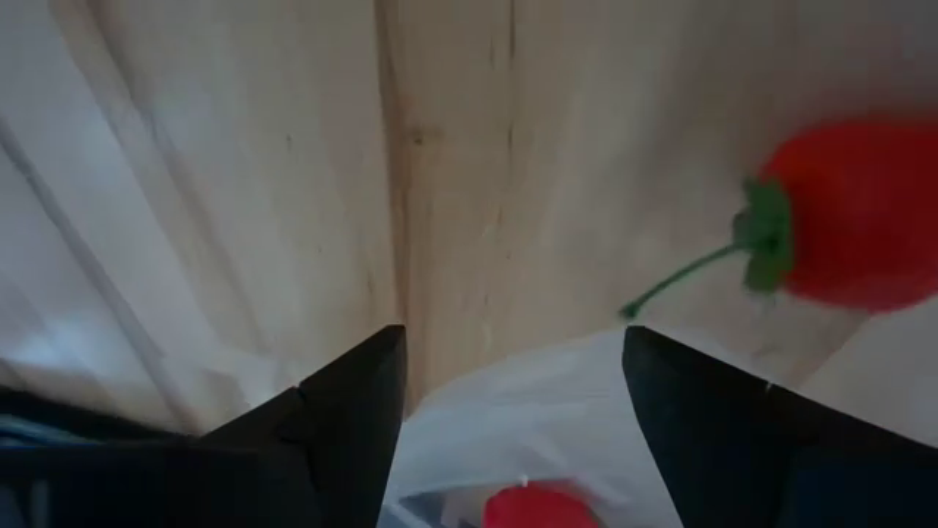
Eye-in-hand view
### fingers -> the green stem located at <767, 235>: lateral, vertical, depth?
right by 5.1 centimetres / up by 2.8 centimetres / back by 0.2 centimetres

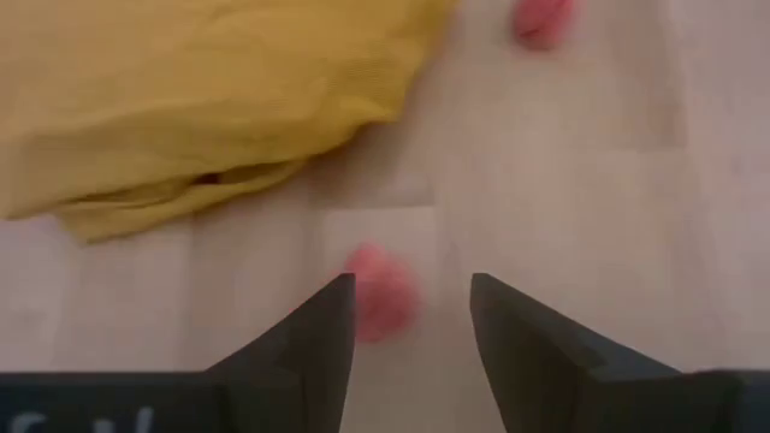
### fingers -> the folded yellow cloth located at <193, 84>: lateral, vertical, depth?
left by 7.1 centimetres / up by 5.3 centimetres / forward by 3.5 centimetres

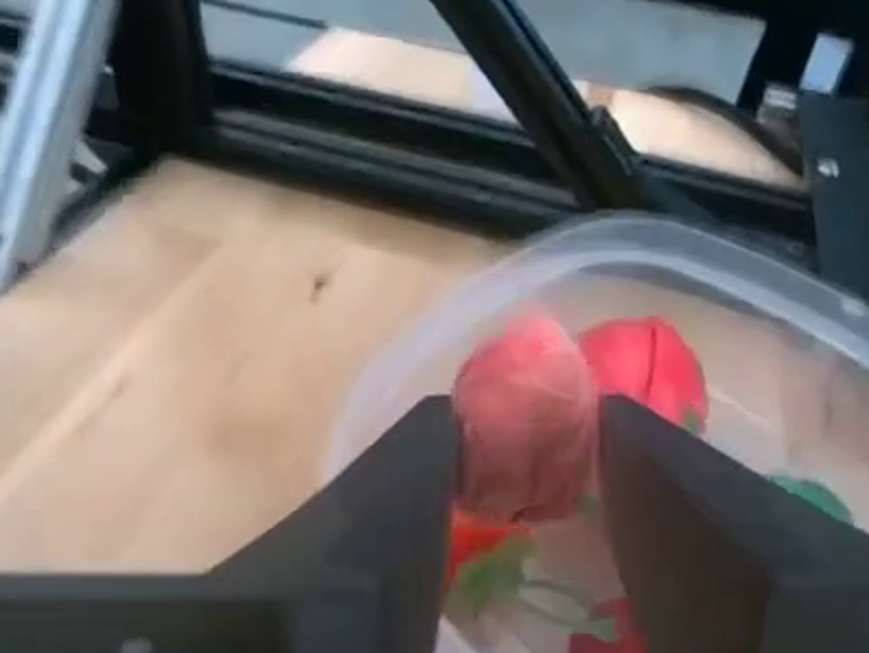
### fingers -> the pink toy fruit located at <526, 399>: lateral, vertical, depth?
left by 0.2 centimetres / up by 0.6 centimetres / back by 0.5 centimetres

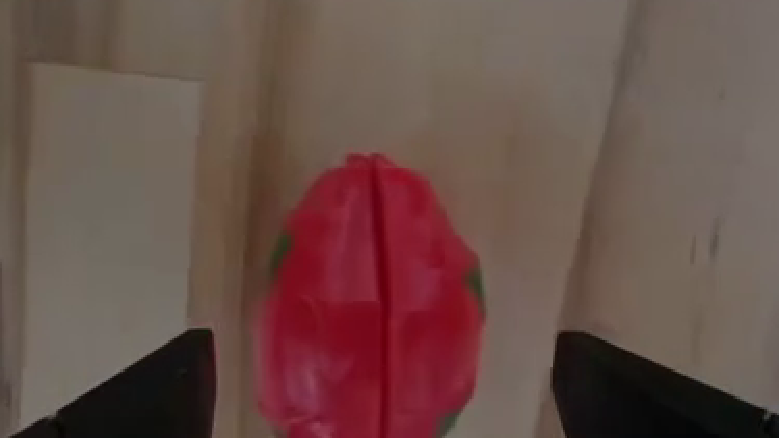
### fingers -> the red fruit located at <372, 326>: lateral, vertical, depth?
left by 0.2 centimetres / up by 0.3 centimetres / forward by 0.8 centimetres

